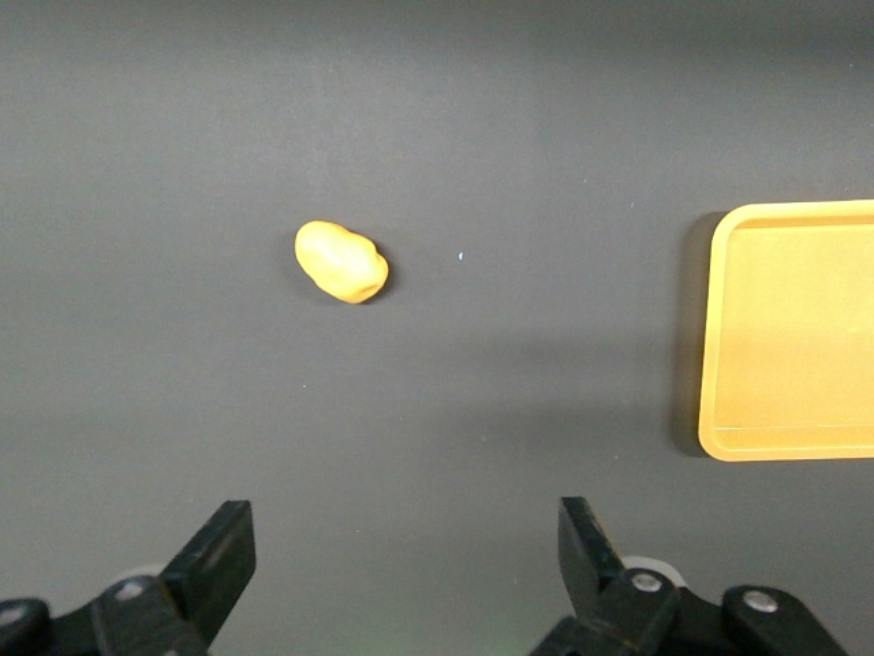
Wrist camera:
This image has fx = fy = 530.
Find the true width of the yellow potato at (342, 260). Reply in plain English. About 6.1 cm, judging by the image.
What does the yellow potato at (342, 260) measure lengthwise? Reply in plain English. 9.1 cm, roughly.
What is the distance between the camera and the yellow tray at (787, 381)? Reply in plain English. That's 55.7 cm.
